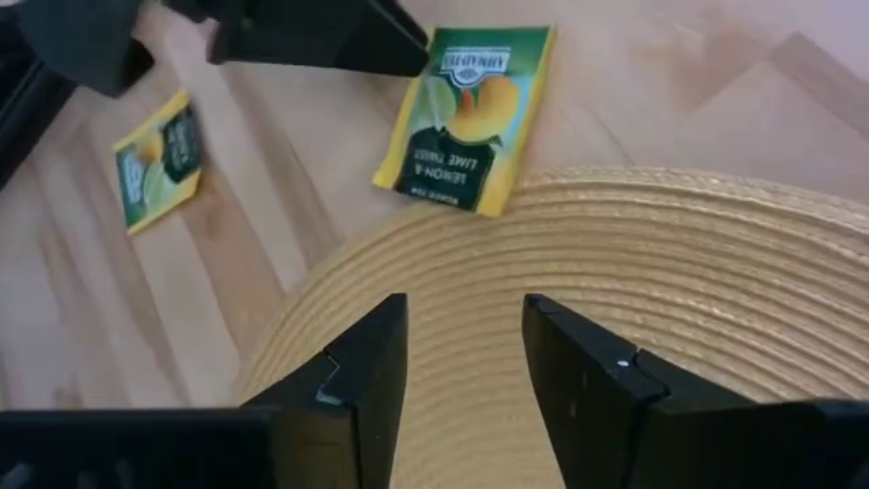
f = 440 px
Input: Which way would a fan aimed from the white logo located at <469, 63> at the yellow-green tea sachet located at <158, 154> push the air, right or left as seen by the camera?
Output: left
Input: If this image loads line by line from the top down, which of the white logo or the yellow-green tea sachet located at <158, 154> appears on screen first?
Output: the white logo
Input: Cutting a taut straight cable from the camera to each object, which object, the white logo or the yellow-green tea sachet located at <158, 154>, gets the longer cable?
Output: the yellow-green tea sachet
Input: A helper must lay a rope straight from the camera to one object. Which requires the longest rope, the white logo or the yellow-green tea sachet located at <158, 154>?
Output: the yellow-green tea sachet
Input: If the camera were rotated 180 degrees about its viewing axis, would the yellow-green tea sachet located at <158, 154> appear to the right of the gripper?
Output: yes
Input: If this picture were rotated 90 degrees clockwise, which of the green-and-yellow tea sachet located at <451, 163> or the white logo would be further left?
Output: the green-and-yellow tea sachet
